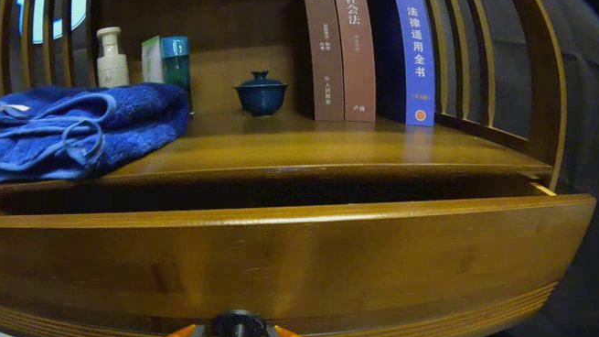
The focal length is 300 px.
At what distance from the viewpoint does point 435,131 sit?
0.314m

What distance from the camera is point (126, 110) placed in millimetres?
182

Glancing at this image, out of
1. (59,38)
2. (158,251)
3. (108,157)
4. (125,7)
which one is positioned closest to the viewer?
(158,251)

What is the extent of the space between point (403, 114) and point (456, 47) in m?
0.134

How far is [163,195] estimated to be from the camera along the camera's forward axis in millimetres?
163

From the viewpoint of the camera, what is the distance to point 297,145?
0.738 ft

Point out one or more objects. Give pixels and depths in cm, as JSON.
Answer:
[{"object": "lidded cup", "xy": [261, 93], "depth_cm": 37.3}, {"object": "drawer", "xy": [250, 260], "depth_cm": 12.1}, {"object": "countertop", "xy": [286, 150], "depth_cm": 20.6}, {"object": "folded towel", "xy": [71, 130], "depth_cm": 14.4}]

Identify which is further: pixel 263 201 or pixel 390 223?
pixel 263 201

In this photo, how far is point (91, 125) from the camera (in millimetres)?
146

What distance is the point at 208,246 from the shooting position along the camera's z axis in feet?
0.382

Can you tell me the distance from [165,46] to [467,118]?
39.9 centimetres

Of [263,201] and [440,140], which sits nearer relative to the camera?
[263,201]

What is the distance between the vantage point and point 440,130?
0.323 meters

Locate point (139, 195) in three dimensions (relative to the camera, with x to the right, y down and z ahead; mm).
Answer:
(-95, 16, 160)

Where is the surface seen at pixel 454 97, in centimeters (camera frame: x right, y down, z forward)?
(21.6, -11.8, 36.4)

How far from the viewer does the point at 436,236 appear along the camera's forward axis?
129mm

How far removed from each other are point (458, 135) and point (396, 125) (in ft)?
0.247

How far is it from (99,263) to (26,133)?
5.25 inches
